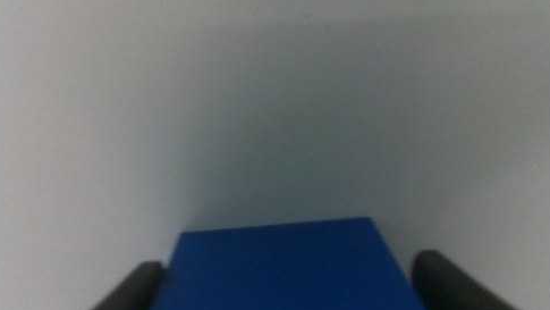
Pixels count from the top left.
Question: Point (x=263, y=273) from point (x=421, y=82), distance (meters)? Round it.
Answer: The Euclidean distance from point (x=263, y=273) to point (x=421, y=82) measures 0.06 meters.

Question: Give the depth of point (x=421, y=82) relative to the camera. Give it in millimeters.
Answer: From the lens, point (x=421, y=82) is about 127 millimeters away.

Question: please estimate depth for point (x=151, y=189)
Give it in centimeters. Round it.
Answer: The estimated depth of point (x=151, y=189) from the camera is 13 centimeters.

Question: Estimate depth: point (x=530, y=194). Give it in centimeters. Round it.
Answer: The z-distance from the camera to point (x=530, y=194) is 13 centimeters.

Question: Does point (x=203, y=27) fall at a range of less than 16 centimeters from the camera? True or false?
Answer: True.

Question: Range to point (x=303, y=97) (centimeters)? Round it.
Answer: The distance from the camera to point (x=303, y=97) is 13 centimeters.

